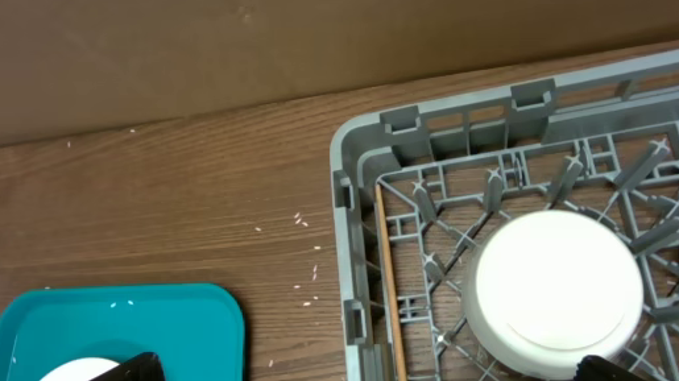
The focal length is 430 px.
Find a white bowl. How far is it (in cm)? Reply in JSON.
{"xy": [551, 290], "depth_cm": 26.4}
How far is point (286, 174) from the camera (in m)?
0.445
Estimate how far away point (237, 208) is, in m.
0.448
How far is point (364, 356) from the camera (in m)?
0.288
